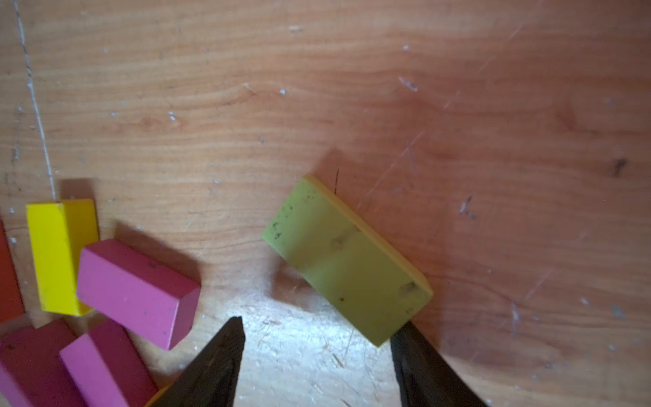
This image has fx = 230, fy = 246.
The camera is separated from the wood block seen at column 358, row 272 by 8 cm.
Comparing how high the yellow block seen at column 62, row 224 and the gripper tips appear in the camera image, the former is higher.
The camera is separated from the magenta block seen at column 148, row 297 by 11 cm.
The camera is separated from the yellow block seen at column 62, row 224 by 12 cm.
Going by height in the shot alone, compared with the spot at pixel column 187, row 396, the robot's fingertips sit higher.
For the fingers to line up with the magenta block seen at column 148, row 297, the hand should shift 8 cm left.
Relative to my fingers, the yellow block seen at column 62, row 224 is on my left.
